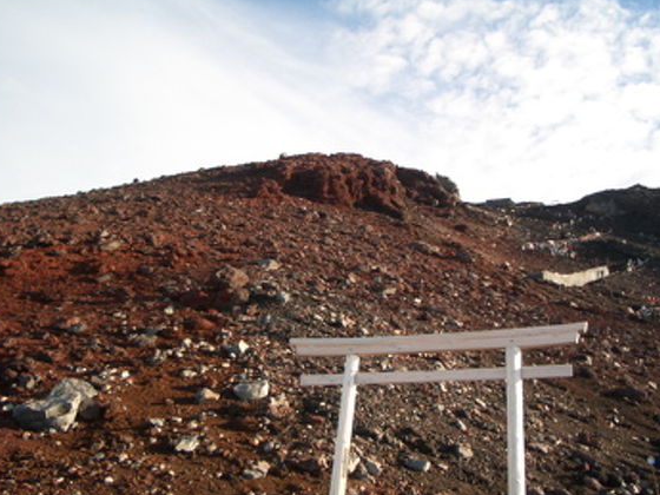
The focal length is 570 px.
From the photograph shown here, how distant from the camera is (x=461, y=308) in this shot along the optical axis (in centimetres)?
1332

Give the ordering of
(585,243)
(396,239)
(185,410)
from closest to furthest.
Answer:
(185,410) < (396,239) < (585,243)

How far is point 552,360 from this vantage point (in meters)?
12.4

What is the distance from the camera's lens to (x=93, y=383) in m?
7.49

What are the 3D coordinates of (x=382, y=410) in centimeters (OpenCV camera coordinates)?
(73, 229, 805)

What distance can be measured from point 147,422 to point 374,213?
13.6m

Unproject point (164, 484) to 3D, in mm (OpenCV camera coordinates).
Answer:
(-1712, 2454, 5843)

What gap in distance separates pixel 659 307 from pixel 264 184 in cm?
1347

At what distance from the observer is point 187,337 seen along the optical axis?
9.04 m

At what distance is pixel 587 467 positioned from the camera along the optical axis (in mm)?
8079

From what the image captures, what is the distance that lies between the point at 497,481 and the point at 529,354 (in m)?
6.21

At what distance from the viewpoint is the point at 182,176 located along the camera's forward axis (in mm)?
21943

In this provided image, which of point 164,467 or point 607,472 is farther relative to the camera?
point 607,472

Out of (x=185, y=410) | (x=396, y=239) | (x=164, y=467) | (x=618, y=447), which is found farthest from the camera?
(x=396, y=239)

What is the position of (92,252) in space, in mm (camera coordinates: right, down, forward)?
(-5126, 114, 12233)

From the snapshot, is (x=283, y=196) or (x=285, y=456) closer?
(x=285, y=456)

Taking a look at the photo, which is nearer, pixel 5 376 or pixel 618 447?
pixel 5 376

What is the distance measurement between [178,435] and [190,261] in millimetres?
6045

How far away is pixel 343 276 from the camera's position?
1291cm

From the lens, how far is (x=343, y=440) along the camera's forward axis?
517 centimetres

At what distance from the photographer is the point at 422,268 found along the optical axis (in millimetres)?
15370

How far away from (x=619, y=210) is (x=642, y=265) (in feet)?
32.8

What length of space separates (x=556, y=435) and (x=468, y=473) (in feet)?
8.36
